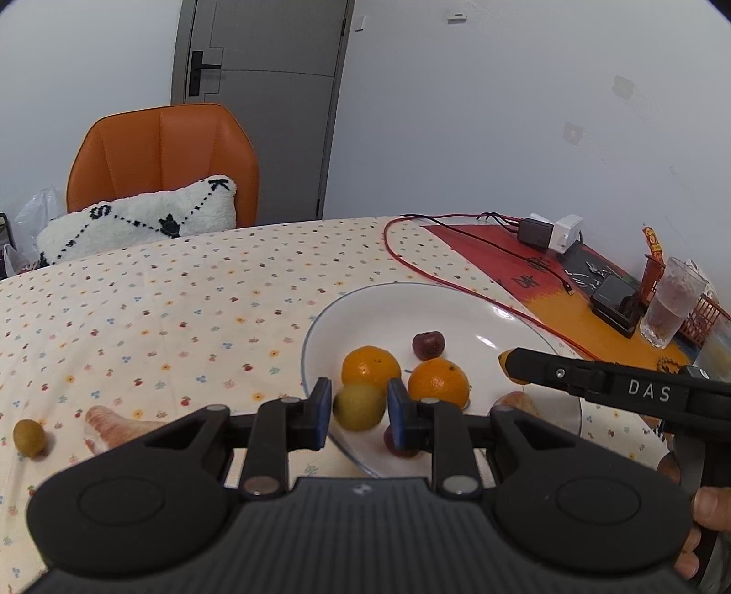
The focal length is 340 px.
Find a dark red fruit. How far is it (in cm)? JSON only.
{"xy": [428, 343], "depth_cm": 26.3}
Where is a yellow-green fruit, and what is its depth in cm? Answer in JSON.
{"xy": [359, 406], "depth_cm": 14.0}
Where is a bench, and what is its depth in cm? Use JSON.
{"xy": [182, 311], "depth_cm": 28.5}
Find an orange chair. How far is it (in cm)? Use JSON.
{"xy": [160, 151], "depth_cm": 66.7}
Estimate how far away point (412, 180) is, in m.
1.270
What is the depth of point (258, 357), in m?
0.257
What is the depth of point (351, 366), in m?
0.219
